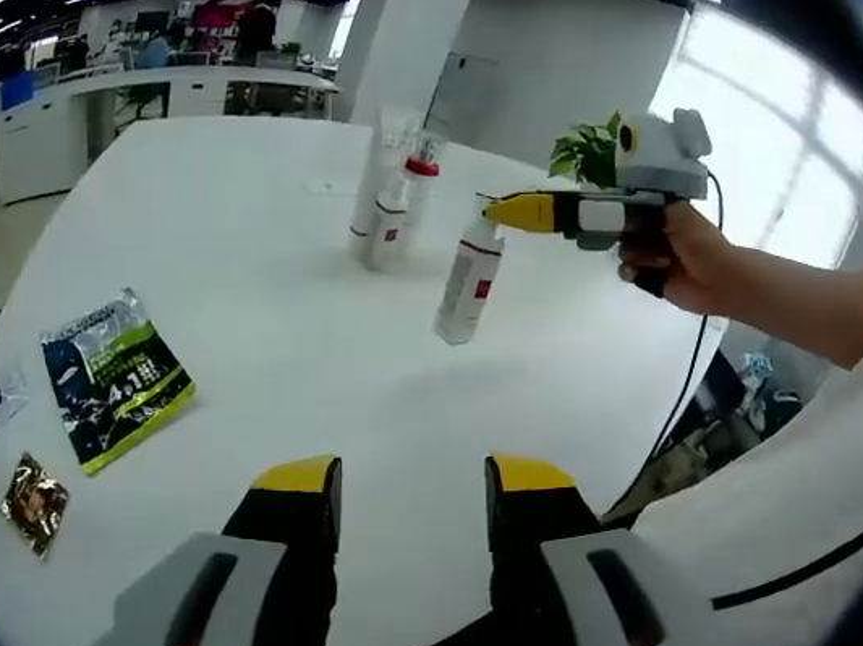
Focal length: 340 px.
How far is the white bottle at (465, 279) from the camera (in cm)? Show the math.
Real size: about 3.3 cm
Opposite edges: (450, 275), (490, 288)
Apparent size = sqrt((490 - 450)^2 + (288 - 275)^2) = 42 px
Distance = focal length * real size / apparent size = 340 * 3.3 / 42 = 26.7 cm
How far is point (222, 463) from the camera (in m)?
0.19
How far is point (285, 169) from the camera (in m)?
0.58
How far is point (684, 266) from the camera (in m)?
0.21
